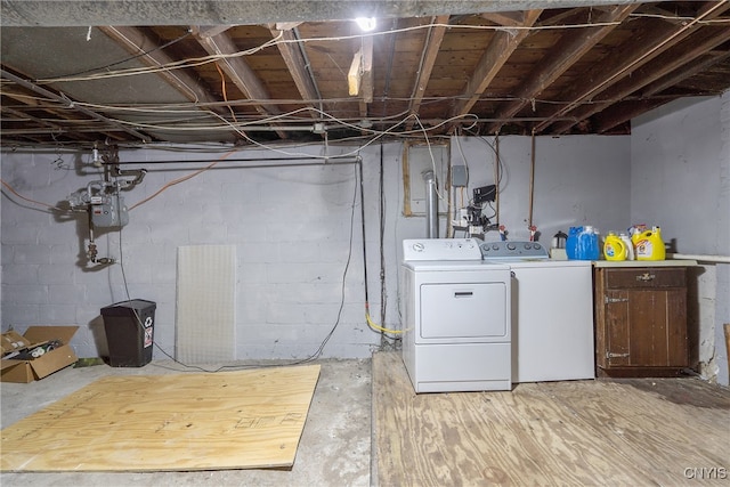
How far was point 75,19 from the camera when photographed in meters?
0.98

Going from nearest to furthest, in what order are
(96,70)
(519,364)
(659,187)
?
(96,70)
(519,364)
(659,187)

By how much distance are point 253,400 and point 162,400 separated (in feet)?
2.17

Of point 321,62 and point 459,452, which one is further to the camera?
point 321,62

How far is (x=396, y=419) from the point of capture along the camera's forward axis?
1.90 m

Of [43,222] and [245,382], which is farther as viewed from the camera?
[43,222]

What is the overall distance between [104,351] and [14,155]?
2142 mm

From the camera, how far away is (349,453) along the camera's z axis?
66.5 inches

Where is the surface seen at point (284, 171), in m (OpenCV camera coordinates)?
(-0.78, -0.70, 3.09)

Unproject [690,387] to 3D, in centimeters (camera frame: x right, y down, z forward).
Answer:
(225, 99, 219)

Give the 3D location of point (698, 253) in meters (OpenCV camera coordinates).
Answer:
(2.48, 0.08, 2.36)

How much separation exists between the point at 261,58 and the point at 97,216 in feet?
7.38

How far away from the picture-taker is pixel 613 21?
4.74ft

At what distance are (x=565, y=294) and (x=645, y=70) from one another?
60.1 inches

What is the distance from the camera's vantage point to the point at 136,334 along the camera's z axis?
9.43ft

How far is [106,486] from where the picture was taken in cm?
153

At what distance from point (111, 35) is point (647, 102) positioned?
3.65 metres

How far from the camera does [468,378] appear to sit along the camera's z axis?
2.14m

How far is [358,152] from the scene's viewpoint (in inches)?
120

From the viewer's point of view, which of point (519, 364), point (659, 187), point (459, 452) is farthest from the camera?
point (659, 187)

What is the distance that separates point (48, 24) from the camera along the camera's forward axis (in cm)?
98

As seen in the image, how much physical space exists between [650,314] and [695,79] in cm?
162
